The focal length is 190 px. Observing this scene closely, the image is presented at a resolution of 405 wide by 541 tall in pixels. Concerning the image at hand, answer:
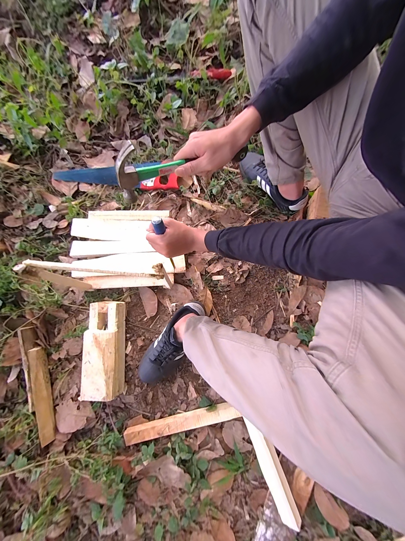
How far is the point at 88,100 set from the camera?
0.707 m

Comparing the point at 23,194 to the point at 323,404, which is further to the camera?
the point at 23,194

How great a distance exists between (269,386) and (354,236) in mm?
214

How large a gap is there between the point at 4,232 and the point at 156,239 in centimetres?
60.2

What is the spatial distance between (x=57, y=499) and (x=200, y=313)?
62.0 centimetres

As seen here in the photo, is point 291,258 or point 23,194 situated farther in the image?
point 23,194

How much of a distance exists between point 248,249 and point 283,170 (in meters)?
0.296

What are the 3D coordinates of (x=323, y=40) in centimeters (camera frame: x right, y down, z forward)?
(16.9, -32.1, 26.4)

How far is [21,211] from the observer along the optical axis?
0.645 metres

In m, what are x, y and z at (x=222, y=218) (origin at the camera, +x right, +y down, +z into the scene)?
(0.068, -0.179, 0.647)

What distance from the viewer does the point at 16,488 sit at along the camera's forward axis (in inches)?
19.53

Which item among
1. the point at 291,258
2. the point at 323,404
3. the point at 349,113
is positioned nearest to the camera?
the point at 323,404

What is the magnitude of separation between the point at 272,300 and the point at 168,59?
3.190 ft

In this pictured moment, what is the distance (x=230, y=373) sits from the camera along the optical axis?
288mm

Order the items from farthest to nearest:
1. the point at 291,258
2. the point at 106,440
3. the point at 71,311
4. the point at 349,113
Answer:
the point at 71,311 → the point at 106,440 → the point at 349,113 → the point at 291,258

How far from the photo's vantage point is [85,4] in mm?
857

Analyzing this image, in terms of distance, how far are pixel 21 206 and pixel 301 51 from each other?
0.855 meters

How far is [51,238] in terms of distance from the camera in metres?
0.637

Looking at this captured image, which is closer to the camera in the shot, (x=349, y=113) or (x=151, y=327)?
(x=349, y=113)

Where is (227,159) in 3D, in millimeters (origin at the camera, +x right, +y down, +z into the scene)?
(45, -200, 339)

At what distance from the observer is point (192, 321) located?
1.546 feet

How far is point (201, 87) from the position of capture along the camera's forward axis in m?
0.656

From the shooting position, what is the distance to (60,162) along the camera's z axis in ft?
2.342
